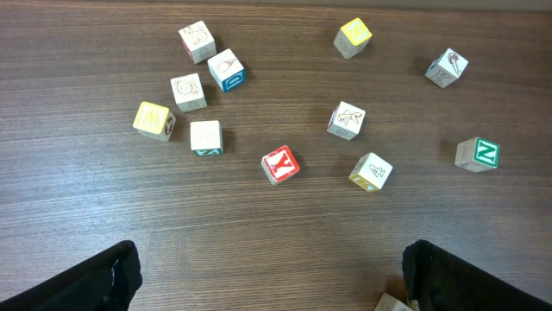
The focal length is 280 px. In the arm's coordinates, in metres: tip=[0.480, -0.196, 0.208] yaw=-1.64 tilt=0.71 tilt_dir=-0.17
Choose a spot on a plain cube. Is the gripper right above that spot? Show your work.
Plain cube: pixel (227, 69)
Where the gripper would land: (257, 236)
Offset right in the picture: about -0.039 m
Offset up in the picture: about 0.178 m
Picture right, in the arm's axes = (cos(yaw), sin(yaw)) = (cos(-1.64), sin(-1.64)) = (-0.069, -0.998)
Picture up, in the arm's axes = (-sin(yaw), cos(yaw)) = (0.998, -0.069)
Move = offset right * picture right + offset up * picture up = -0.039 * (-0.069, -0.998) + 0.178 * (0.998, -0.069) = (0.180, 0.027) m
Goal = tip + move = (0.480, -0.196) + (0.180, 0.027) = (0.660, -0.169) m
Distance to move = sqrt(0.180^2 + 0.027^2) = 0.182 m
Lined up (within 0.02 m)? 0.182 >= 0.02, so no
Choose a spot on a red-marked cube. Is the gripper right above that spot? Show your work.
Red-marked cube: pixel (279, 162)
Where the gripper would land: (257, 236)
Offset right in the picture: about 0.020 m
Offset up in the picture: about 0.075 m
Picture right, in the arm's axes = (cos(yaw), sin(yaw)) = (cos(-1.64), sin(-1.64)) = (-0.069, -0.998)
Picture up, in the arm's axes = (-sin(yaw), cos(yaw)) = (0.998, -0.069)
Move = offset right * picture right + offset up * picture up = 0.020 * (-0.069, -0.998) + 0.075 * (0.998, -0.069) = (0.073, -0.025) m
Goal = tip + move = (0.480, -0.196) + (0.073, -0.025) = (0.553, -0.221) m
Distance to move = sqrt(0.073^2 + (-0.025)^2) = 0.077 m
Lined up (within 0.02 m)? 0.077 >= 0.02, so no
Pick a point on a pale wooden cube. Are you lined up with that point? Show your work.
Pale wooden cube: pixel (447, 67)
Where the gripper would land: (257, 236)
Offset right in the picture: about 0.224 m
Offset up in the picture: about 0.200 m
Picture right, in the arm's axes = (cos(yaw), sin(yaw)) = (cos(-1.64), sin(-1.64)) = (-0.069, -0.998)
Picture up, in the arm's axes = (-sin(yaw), cos(yaw)) = (0.998, -0.069)
Move = offset right * picture right + offset up * picture up = 0.224 * (-0.069, -0.998) + 0.200 * (0.998, -0.069) = (0.184, -0.237) m
Goal = tip + move = (0.480, -0.196) + (0.184, -0.237) = (0.664, -0.433) m
Distance to move = sqrt(0.184^2 + (-0.237)^2) = 0.300 m
Lined up (within 0.02 m)? 0.300 >= 0.02, so no
